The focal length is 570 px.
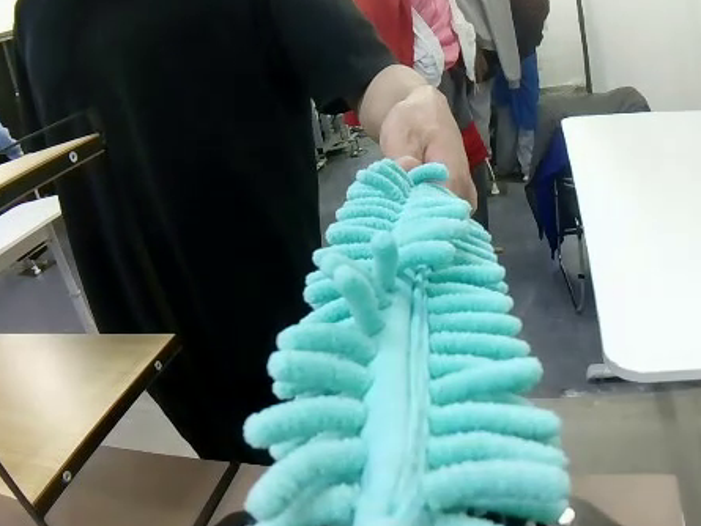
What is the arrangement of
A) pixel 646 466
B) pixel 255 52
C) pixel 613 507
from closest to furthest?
pixel 613 507 < pixel 255 52 < pixel 646 466

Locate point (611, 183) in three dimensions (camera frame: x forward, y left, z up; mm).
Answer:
(987, -491, 155)

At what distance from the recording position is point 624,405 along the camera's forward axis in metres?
1.514

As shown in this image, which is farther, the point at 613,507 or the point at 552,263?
the point at 552,263

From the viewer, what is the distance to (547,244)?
101.66 inches

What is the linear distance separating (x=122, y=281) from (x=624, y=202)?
2.635ft

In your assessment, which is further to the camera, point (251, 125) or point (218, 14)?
point (251, 125)

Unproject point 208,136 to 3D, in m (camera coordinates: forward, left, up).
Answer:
(0.602, 0.157, 0.140)

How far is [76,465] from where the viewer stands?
347 millimetres

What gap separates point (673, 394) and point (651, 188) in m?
0.882

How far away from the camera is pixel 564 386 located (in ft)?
5.504

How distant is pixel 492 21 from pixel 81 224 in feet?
8.885

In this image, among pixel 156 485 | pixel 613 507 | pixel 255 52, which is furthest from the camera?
pixel 255 52

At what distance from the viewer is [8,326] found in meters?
3.044

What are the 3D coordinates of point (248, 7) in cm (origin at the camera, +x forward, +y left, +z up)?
(56.0, 11.2, 27.3)

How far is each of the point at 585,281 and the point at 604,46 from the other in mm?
1725

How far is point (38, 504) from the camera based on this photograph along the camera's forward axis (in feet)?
1.015

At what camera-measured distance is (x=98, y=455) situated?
0.597m

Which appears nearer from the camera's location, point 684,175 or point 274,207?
point 274,207

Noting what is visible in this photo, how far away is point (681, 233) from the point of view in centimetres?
75.6

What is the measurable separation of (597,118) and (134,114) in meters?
1.243

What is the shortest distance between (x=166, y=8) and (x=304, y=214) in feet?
0.973

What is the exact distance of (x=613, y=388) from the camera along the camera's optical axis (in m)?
1.593
